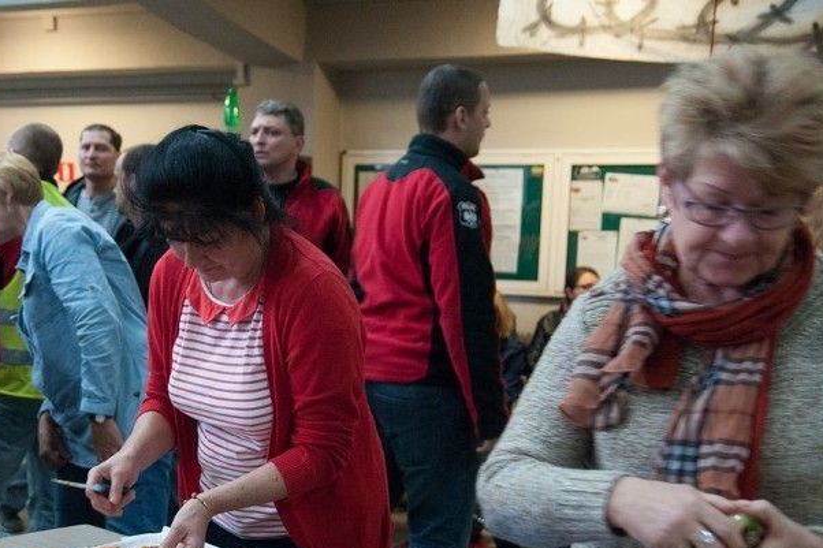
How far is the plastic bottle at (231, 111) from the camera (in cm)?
530.1
